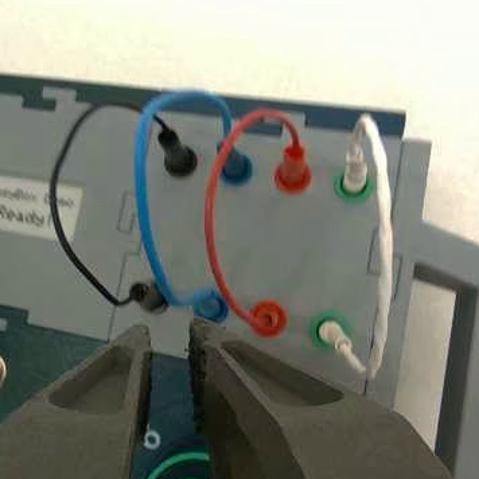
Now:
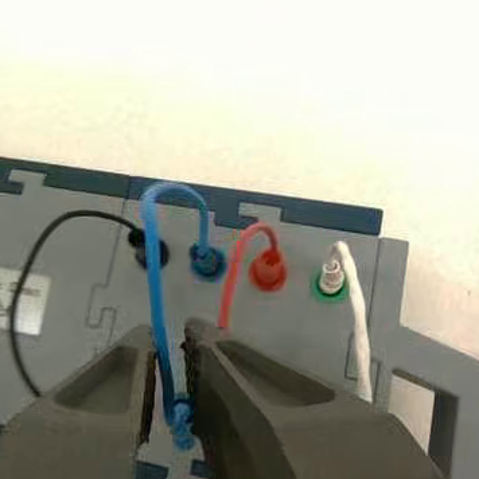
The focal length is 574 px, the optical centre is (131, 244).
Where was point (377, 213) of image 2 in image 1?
[400, 114]
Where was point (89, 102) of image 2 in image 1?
[116, 35]
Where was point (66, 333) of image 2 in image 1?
[99, 238]
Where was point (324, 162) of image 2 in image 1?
[349, 85]
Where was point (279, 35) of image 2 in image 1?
out of view
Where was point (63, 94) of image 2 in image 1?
[91, 28]
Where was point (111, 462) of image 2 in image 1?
on the gripper
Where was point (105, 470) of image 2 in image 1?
on the gripper
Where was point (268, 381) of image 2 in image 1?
on the gripper
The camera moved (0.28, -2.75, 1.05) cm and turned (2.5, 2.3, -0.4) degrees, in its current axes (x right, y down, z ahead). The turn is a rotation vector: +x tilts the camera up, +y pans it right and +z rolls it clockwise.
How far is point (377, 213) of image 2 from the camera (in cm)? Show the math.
Same point in image 1: (400, 114)
Lens distortion: small
With the camera's turn undone = (400, 114) rotated by (-2.5, -2.3, 0.4) degrees = (371, 144)
Shift in y = 144 - 213 = -69 px
Pixels from centre = 144 - 244 = -100 px
Depth = (focal length * move down - pixels from centre * move ahead) / shift = (574 * (-2.75) - (-100) * 1.05) / (-69) = (-1578.5 - (-105)) / (-69) = -1473.5 / (-69) = 21.4 cm
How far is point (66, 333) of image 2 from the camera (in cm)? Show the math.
Same point in image 1: (99, 238)
Lens distortion: small
With the camera's turn undone = (99, 238) rotated by (-2.5, -2.3, 0.4) degrees = (76, 263)
Shift in y = 263 - 333 = -70 px
Pixels from centre = 263 - 244 = 19 px
Depth = (focal length * move down - pixels from centre * move ahead) / shift = (574 * (-2.75) - 19 * 1.05) / (-70) = (-1578.5 - 19.95) / (-70) = -1598.45 / (-70) = 22.8 cm
